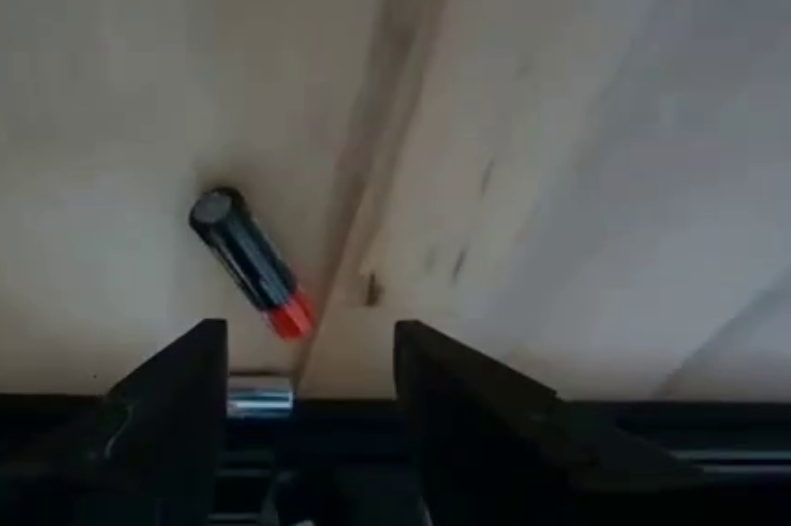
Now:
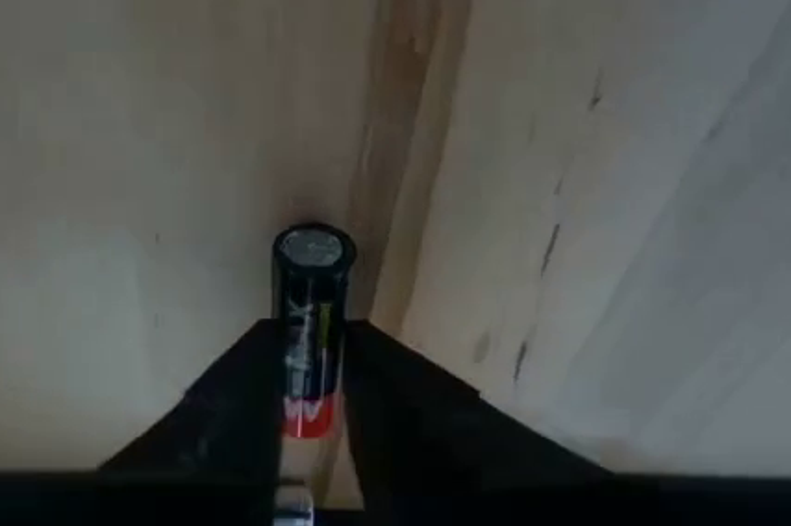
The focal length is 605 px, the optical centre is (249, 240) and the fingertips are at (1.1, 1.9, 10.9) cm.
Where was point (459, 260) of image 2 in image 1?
[422, 185]
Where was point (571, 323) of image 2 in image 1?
[496, 238]
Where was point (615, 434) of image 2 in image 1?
[519, 330]
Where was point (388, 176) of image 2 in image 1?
[377, 118]
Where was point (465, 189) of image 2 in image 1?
[431, 130]
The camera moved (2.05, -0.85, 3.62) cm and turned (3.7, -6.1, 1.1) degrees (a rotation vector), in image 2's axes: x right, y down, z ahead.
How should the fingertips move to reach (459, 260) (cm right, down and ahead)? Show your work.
Same point in image 1: (422, 185)
Lens distortion: small
Corrected for the turn = (422, 185) rotated by (-3.7, 6.1, -1.1) degrees = (493, 219)
Parallax in y = 219 - 260 = -41 px
Pixels from centre = 219 - 240 = -21 px
Depth = (focal length * move down - pixels from centre * move ahead) / parallax = (605 * (-0.85) - (-21) * 3.62) / (-41) = (-514.25 - (-76.02)) / (-41) = -438.23 / (-41) = 10.7 cm
Right of the camera = (x - centre x) * depth / focal length = (459 - 249) * 10.7 / 605 = 3.7 cm
Down from the camera = (y - centre y) * depth / focal length = (260 - 240) * 10.7 / 605 = 0.4 cm
From the fingertips = (right, down, depth) - fingertips = (3.7, 0.4, 10.7) - (1.1, 1.9, 10.9) = (2.6, -1.5, -0.2) cm
Between the fingers? maybe
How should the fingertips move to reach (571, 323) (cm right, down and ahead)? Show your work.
Same point in image 1: (496, 238)
Lens distortion: small
Corrected for the turn = (496, 238) rotated by (-3.7, 6.1, -1.1) degrees = (576, 272)
Parallax in y = 272 - 323 = -51 px
Pixels from centre = 272 - 240 = 32 px
Depth = (focal length * move down - pixels from centre * move ahead) / parallax = (605 * (-0.85) - 32 * 3.62) / (-51) = (-514.25 - 115.84) / (-51) = -630.09 / (-51) = 12.4 cm
Right of the camera = (x - centre x) * depth / focal length = (571 - 249) * 12.4 / 605 = 6.6 cm
Down from the camera = (y - centre y) * depth / focal length = (323 - 240) * 12.4 / 605 = 1.7 cm
From the fingertips = (right, down, depth) - fingertips = (6.6, 1.7, 12.4) - (1.1, 1.9, 10.9) = (5.5, -0.2, 1.5) cm
Between the fingers? no
